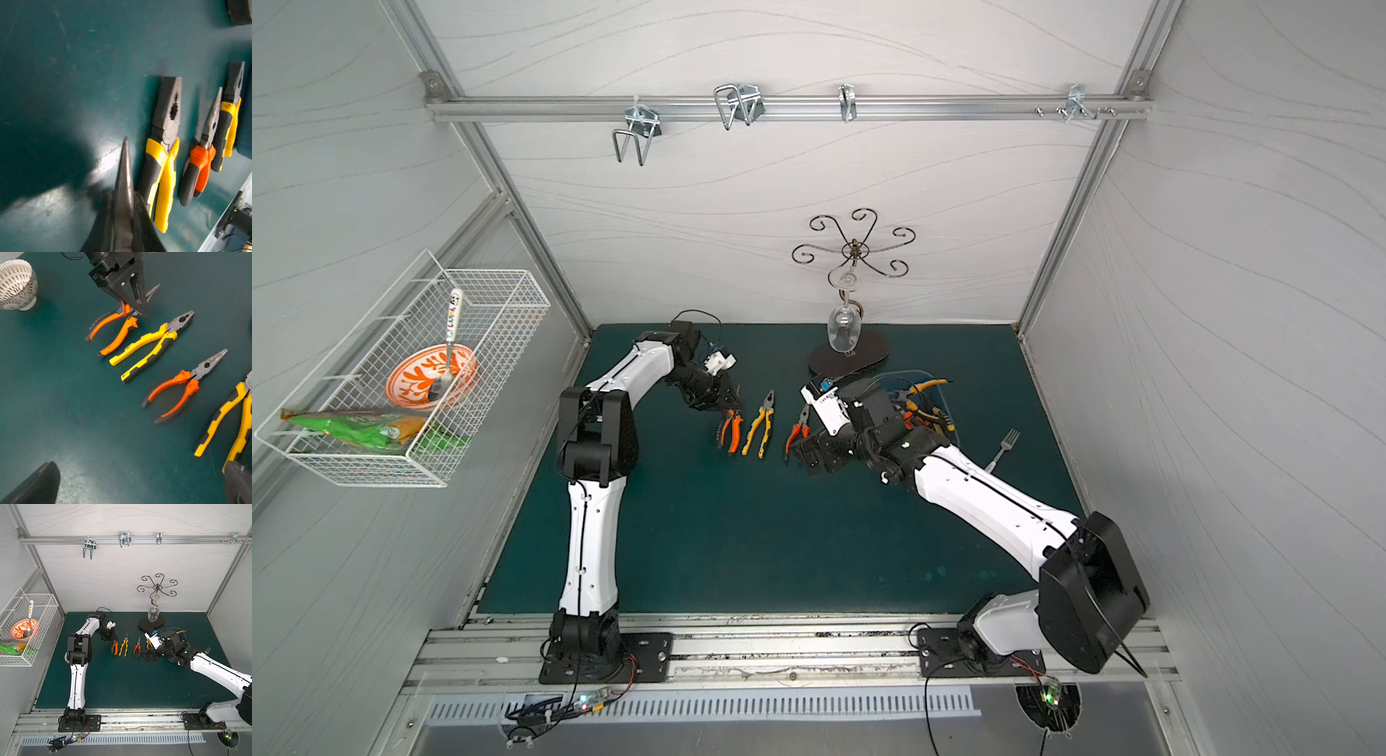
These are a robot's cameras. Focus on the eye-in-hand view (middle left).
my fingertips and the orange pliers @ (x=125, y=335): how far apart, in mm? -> 279 mm
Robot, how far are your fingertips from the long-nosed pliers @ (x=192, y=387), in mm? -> 208 mm
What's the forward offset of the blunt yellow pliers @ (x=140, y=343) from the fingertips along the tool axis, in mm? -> 260 mm
